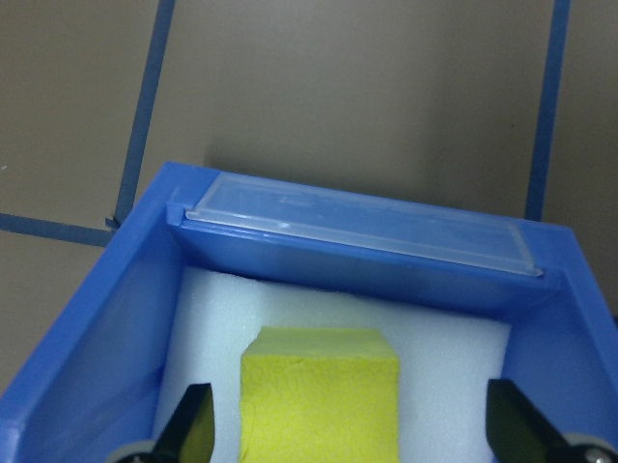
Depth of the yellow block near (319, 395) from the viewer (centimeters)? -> Around 16.4cm.
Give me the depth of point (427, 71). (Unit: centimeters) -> Around 27.3cm.
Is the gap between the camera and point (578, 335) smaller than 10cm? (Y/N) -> N.
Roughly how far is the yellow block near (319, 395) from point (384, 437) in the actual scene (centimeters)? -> Around 2.8cm.
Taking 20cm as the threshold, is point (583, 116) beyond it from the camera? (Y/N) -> Y.
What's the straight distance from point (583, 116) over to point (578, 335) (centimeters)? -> Around 15.6cm.
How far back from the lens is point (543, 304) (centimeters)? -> Around 20.0cm.
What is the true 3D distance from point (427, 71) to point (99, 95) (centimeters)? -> Around 20.2cm.
